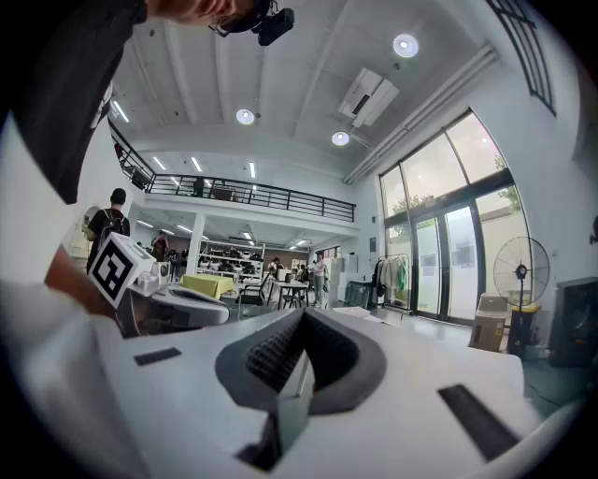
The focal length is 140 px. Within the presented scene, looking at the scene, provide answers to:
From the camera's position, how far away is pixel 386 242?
4073 millimetres

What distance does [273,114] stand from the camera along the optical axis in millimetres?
4149

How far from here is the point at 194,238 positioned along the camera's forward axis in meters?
3.61

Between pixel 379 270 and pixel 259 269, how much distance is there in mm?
3573

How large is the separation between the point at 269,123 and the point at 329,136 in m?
2.37

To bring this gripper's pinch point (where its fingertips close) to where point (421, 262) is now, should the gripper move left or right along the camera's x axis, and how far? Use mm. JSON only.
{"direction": "right", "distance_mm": 2963}

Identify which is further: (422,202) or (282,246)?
(282,246)

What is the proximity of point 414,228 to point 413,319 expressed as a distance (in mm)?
2282

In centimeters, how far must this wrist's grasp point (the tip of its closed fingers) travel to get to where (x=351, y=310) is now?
115.3

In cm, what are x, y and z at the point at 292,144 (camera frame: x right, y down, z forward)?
(-42.7, -382.3, 520.7)

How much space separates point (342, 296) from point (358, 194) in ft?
13.07

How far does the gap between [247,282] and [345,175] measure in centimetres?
574.2

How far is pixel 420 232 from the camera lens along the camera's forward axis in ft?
9.93

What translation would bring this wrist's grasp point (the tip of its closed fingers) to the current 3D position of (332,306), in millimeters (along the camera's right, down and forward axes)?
(920, 2134, 4040)

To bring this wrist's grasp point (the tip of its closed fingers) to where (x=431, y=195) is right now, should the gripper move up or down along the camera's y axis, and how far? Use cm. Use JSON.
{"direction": "up", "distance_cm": 110.4}

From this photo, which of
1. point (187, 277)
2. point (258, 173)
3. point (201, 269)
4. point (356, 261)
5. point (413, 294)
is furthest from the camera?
point (258, 173)

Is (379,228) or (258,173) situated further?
(258,173)

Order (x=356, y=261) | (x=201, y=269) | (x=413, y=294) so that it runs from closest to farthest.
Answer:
(x=413, y=294) → (x=201, y=269) → (x=356, y=261)

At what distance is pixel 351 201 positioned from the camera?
557.6 centimetres

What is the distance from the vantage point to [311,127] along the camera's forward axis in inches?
177.32

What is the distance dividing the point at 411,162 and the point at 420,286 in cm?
352.9

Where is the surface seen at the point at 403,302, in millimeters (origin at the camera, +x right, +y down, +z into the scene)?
(2778, 1822, 3237)

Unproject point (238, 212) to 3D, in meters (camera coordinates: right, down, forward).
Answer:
(-1.959, -0.739, 4.029)

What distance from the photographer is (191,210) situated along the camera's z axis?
3670mm

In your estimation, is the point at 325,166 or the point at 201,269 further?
the point at 325,166

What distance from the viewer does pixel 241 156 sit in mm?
4732

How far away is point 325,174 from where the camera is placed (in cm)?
557.1
